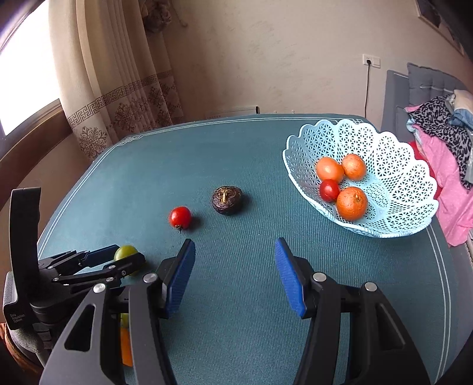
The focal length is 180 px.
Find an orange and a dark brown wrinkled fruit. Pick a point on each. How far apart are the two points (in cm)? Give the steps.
Orange: pixel (327, 169), depth ≈ 21.0 cm
Dark brown wrinkled fruit: pixel (227, 197), depth ≈ 21.9 cm
Difference across the image ≈ 13.3 cm
Depth difference = 21.9 - 21.0 = 0.9 cm
Total distance = sqrt(difference across the image^2 + depth difference^2) = sqrt(13.3^2 + 0.9^2) = 13.3 cm
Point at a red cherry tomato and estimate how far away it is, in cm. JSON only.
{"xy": [329, 190], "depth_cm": 19.6}
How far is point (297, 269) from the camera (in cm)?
8.3
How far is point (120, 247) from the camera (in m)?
0.18
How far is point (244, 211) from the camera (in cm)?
22.9
